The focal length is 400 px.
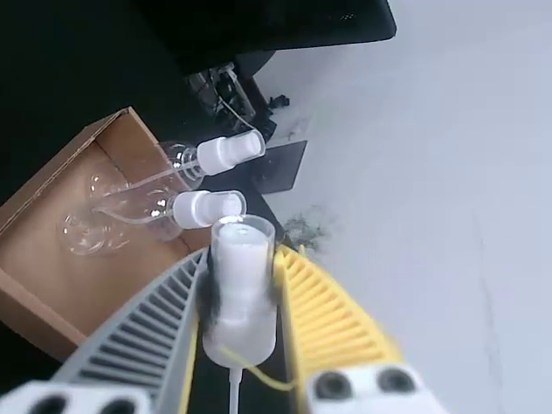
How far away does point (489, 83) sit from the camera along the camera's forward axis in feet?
3.541

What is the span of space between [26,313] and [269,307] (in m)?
0.174

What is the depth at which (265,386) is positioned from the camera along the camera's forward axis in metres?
0.465

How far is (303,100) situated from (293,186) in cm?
44.9

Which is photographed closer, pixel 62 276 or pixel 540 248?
pixel 62 276

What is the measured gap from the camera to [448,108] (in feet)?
3.629

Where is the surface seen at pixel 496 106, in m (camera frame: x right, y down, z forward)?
(0.556, -0.252, 1.018)

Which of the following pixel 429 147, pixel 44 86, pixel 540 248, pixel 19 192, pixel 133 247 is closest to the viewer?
pixel 19 192

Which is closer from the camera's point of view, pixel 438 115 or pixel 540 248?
pixel 540 248

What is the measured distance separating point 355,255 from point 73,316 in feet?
2.528

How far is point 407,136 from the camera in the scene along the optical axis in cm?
112.6

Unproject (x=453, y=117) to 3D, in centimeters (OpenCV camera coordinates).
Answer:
(47.4, -23.9, 107.5)

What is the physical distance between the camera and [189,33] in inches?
23.84

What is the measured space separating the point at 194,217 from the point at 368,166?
0.965m

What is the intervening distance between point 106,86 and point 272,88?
54.74 inches

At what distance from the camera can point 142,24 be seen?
1.328ft

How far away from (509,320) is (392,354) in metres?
0.762

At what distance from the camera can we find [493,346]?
70.9cm

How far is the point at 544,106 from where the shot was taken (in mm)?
945

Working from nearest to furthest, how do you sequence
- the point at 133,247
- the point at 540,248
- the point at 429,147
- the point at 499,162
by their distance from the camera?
1. the point at 133,247
2. the point at 540,248
3. the point at 499,162
4. the point at 429,147

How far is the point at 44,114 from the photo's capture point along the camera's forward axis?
29.4 centimetres

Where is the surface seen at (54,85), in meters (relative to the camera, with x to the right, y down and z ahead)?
(-0.172, -0.095, 0.306)

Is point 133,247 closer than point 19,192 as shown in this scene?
No
